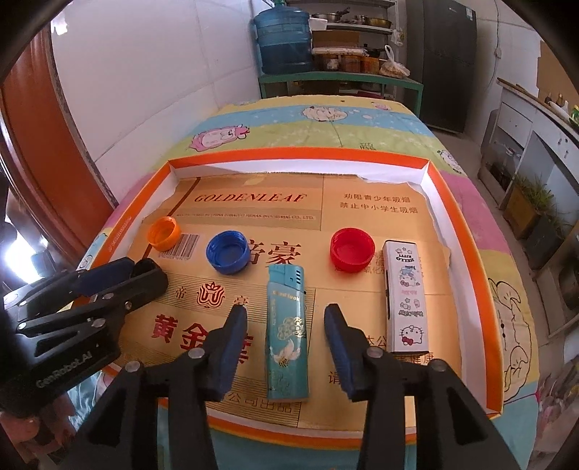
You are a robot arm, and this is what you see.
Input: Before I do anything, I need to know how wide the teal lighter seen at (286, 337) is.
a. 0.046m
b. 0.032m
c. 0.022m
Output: c.
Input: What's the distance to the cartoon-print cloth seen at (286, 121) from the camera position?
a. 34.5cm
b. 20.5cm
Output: a.
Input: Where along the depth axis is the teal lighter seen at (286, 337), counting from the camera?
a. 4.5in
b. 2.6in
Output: a.
